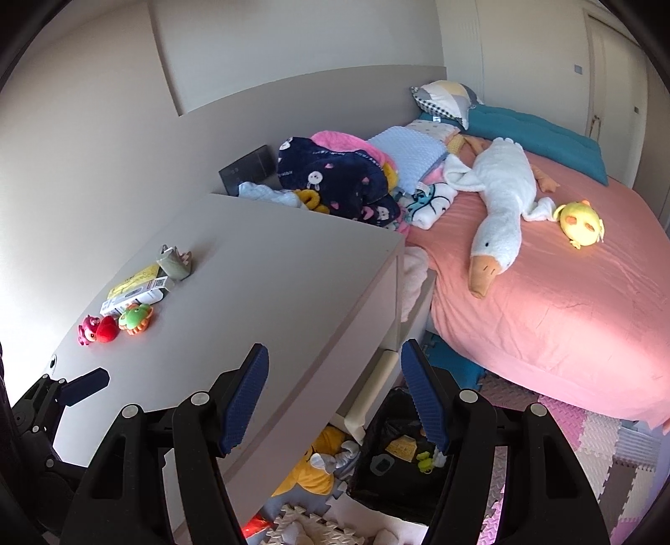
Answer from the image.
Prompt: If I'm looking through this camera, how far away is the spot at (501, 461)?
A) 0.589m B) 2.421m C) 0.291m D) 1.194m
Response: A) 0.589m

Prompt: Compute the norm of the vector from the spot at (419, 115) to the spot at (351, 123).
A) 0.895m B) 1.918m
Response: A) 0.895m

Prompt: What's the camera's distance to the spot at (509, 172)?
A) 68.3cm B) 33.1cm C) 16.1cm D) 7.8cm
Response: A) 68.3cm

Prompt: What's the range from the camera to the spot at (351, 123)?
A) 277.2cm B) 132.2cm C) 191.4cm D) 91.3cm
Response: D) 91.3cm

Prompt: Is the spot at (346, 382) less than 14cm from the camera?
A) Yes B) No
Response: B) No

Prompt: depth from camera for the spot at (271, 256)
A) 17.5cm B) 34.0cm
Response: B) 34.0cm

